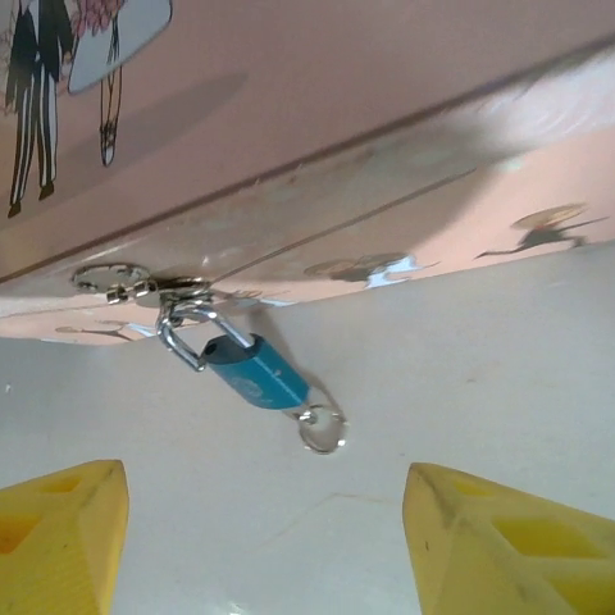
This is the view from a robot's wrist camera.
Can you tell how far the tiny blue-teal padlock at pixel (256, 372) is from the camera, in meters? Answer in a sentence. The estimated depth of the tiny blue-teal padlock at pixel (256, 372) from the camera is 0.140 m.
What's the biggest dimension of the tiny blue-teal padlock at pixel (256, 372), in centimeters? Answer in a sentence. The longest visible dimension of the tiny blue-teal padlock at pixel (256, 372) is 3.0 cm.
